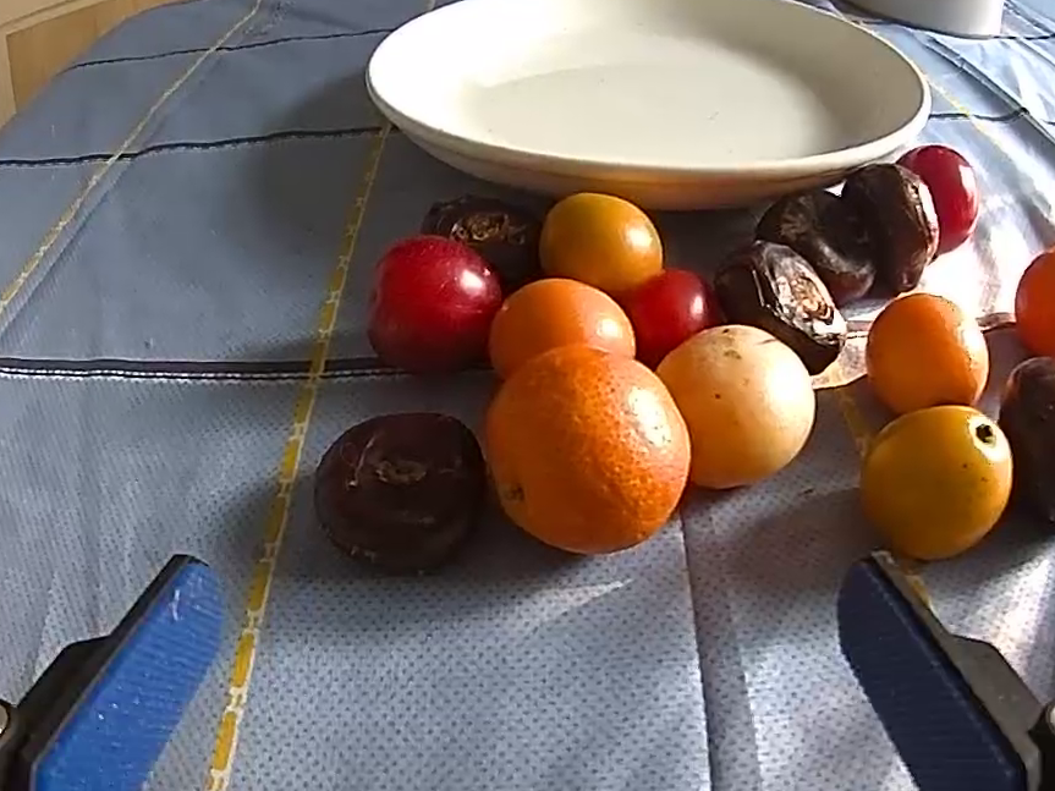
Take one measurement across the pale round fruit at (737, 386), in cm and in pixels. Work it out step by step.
Real size ≈ 3.9 cm
Opposite edges: (718, 327), (767, 478)
Apparent size = √((767 - 718)² + (478 - 327)²) = 159 px
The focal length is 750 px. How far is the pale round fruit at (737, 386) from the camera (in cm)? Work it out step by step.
Distance from the camera = focal length × real size / apparent size = 750 × 3.9 / 159 = 18.4 cm
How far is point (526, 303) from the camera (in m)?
0.197
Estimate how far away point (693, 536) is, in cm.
17.4
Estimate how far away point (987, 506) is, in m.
0.142
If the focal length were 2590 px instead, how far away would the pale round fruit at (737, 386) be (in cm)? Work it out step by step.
Distance from the camera = focal length × real size / apparent size = 2590 × 3.9 / 159 = 63.5 cm
